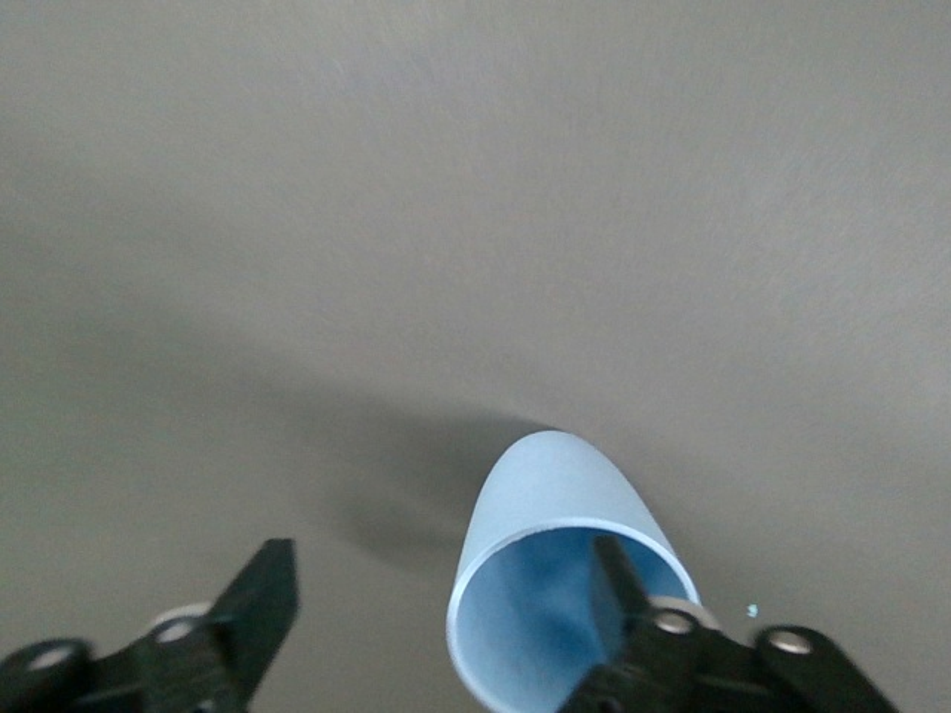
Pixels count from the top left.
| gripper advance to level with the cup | 3 cm |
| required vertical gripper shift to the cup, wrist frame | 4 cm down |
